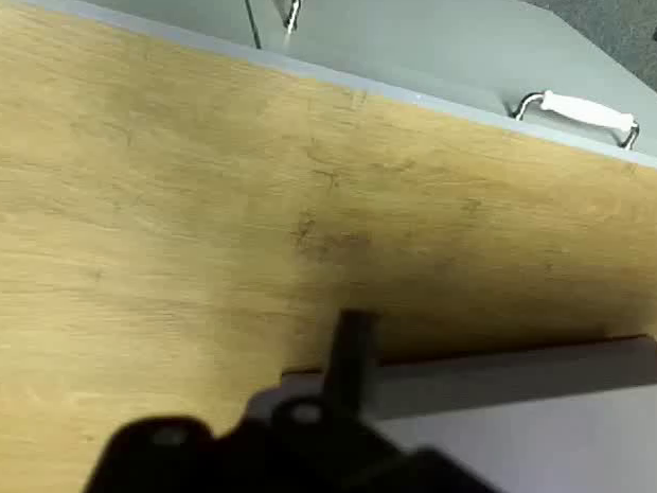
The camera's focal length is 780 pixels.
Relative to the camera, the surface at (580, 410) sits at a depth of 11.4 in.
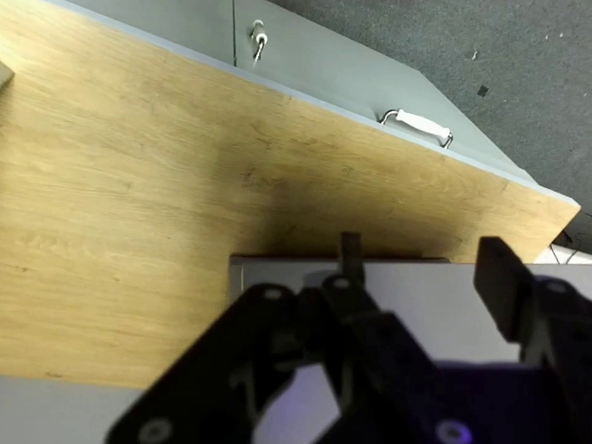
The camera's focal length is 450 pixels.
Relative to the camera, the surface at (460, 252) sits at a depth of 30.4 in.
